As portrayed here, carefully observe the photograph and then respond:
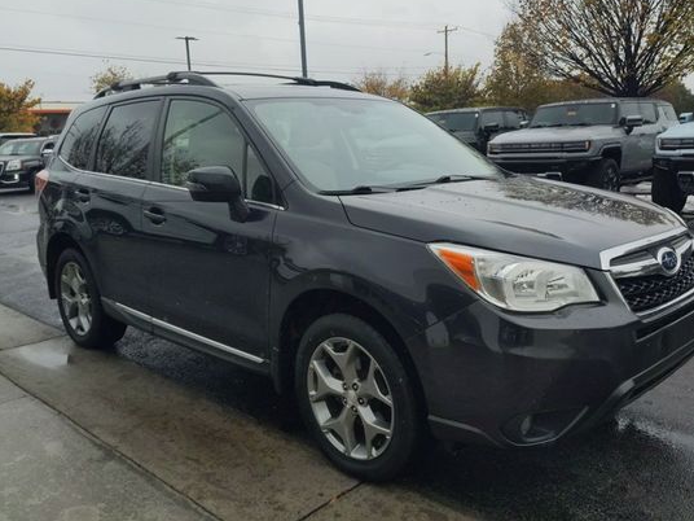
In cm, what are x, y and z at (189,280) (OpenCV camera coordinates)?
(-85, 11, 373)

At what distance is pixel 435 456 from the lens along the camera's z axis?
3.24 meters

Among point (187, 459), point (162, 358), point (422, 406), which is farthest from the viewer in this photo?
point (162, 358)

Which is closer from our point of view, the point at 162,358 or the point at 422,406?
the point at 422,406

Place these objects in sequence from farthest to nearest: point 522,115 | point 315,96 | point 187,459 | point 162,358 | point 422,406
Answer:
point 522,115 > point 162,358 > point 315,96 > point 187,459 > point 422,406

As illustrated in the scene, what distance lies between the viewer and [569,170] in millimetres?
10993

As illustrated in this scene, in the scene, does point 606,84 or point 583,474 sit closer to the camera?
point 583,474

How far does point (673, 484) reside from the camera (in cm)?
290

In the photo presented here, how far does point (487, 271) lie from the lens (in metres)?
2.56

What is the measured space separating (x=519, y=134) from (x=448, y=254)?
10.0m

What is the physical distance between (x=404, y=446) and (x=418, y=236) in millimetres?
865

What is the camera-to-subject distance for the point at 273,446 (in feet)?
11.1

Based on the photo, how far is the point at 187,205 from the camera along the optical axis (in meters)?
3.73

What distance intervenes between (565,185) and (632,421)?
135cm

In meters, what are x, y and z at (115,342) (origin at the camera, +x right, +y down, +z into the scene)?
(-1.72, 0.61, 5.14)

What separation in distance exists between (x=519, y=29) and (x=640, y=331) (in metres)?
21.1

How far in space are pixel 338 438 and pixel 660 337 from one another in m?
1.45

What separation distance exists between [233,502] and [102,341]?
7.99ft

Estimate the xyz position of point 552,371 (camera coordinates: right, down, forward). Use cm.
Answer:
(74, 40, 245)

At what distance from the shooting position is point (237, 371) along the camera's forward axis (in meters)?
4.52

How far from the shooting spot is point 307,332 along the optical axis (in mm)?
3110

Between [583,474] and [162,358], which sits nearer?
[583,474]

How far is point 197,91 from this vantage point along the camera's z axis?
3895mm
